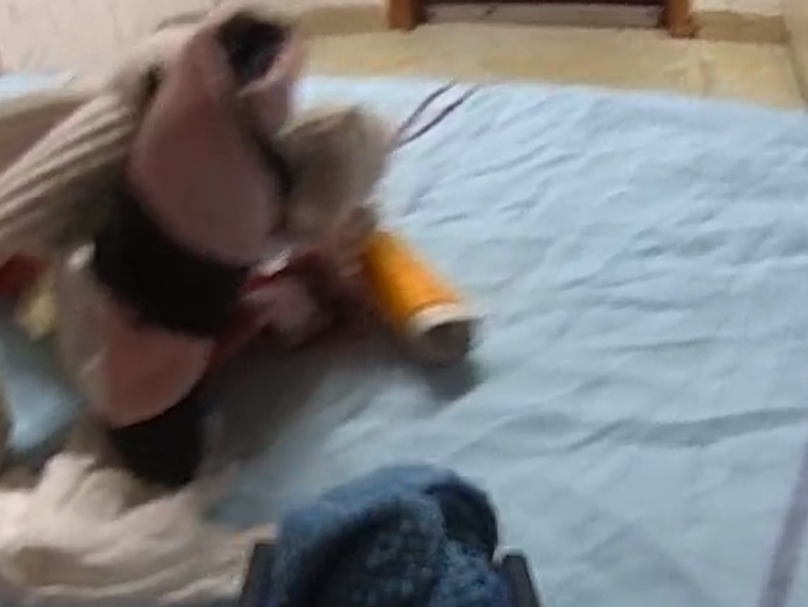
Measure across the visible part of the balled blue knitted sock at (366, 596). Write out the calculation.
Actual size ≈ 2.6 cm
Edges: (284, 598), (499, 594)
Apparent size = √((499 - 284)² + (598 - 594)²) = 215 px
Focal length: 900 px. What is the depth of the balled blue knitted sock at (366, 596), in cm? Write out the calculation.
Distance = focal length · actual size / apparent size = 900 · 2.6 / 215 = 10.9 cm
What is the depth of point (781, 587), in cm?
16.4
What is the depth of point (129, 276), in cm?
18.6
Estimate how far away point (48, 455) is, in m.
0.220
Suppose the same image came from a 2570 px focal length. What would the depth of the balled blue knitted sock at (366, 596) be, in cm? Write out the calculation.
Distance = focal length · actual size / apparent size = 2570 · 2.6 / 215 = 31.1 cm
